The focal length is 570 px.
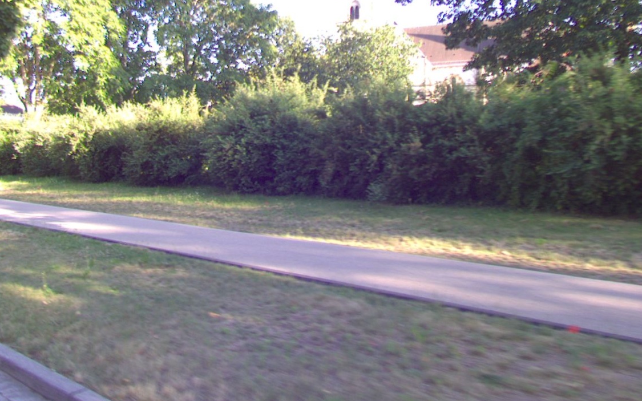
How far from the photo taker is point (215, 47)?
217ft

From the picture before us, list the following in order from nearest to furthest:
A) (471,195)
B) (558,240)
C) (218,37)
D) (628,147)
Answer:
1. (558,240)
2. (628,147)
3. (471,195)
4. (218,37)

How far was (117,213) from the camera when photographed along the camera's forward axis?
454 inches

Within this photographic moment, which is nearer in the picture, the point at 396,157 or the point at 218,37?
the point at 396,157

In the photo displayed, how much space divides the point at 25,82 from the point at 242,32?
74.3ft

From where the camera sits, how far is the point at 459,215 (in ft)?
29.9

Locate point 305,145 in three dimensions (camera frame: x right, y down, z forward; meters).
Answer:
(-0.34, -1.16, 12.27)

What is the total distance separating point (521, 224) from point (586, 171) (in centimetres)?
124

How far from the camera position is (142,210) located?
11.7 m

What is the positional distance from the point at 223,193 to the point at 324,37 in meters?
45.9

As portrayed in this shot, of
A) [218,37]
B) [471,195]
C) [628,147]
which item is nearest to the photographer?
[628,147]

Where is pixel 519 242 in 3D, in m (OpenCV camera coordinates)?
(2.49, 0.51, 7.56)

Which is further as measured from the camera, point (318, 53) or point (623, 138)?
point (318, 53)

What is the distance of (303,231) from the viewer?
895 cm

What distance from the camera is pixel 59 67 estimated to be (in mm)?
55098

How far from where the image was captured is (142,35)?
53.0 m

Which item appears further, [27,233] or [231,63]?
[231,63]

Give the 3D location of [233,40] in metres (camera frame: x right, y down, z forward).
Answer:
(-10.37, -18.37, 65.51)

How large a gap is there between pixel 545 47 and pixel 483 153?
24784mm

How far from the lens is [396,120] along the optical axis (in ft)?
34.4

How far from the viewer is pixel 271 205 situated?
10960mm

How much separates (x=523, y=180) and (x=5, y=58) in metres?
8.73

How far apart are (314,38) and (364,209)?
1966 inches
